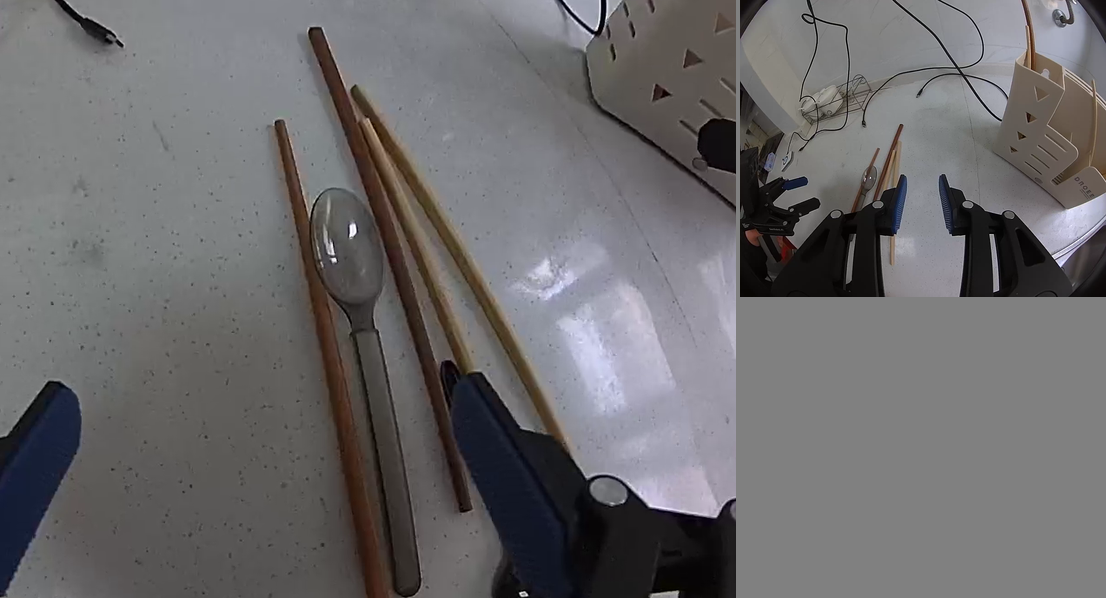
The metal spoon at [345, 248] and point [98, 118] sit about 0.125 m from each other.
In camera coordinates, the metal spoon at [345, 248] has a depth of 0.211 m.
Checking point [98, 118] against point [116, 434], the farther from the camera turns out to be point [98, 118].
